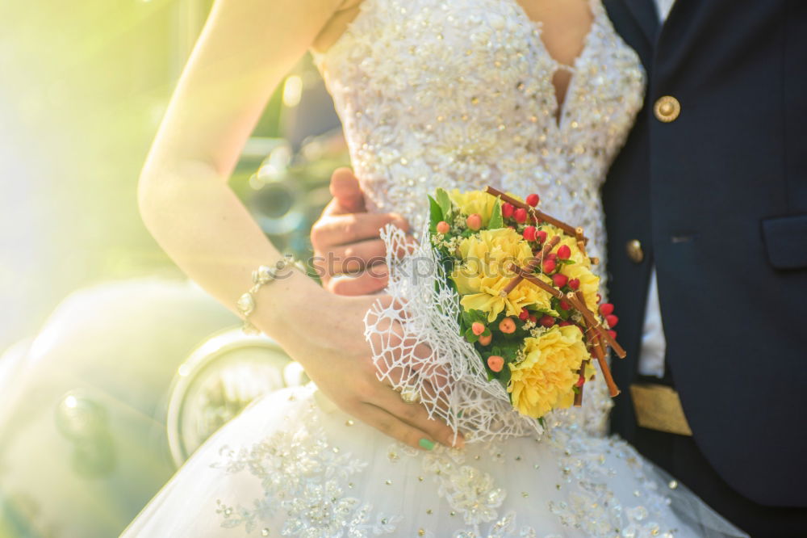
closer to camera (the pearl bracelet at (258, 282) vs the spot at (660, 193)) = the pearl bracelet at (258, 282)
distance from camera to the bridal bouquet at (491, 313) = 75 centimeters
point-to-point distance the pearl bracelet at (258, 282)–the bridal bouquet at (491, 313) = 23 centimeters
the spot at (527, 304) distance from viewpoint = 75 centimeters
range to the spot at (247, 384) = 112 centimeters
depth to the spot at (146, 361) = 116 centimeters
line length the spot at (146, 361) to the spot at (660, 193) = 64 centimeters
